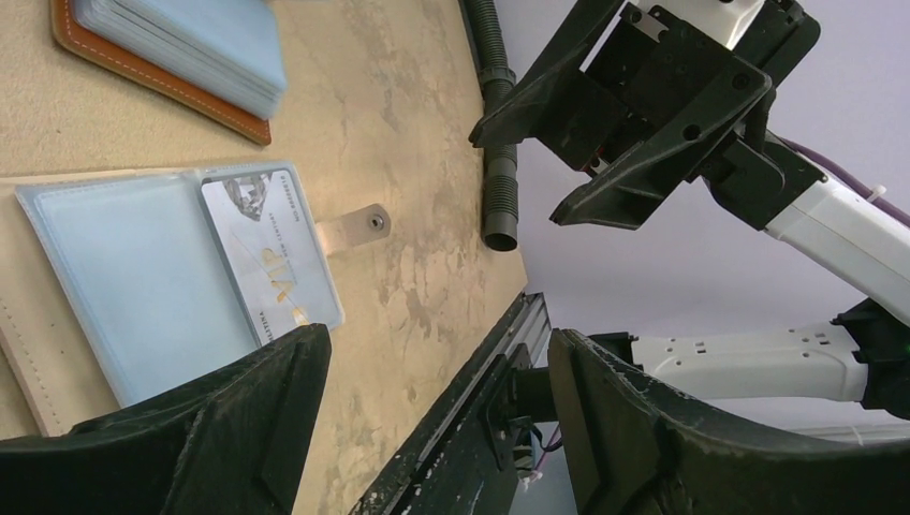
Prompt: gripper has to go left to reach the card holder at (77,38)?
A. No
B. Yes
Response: B

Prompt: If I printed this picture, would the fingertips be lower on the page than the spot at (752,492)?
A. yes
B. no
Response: B

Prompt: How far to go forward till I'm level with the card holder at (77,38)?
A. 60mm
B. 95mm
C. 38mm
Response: B

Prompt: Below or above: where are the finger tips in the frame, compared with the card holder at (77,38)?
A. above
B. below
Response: B

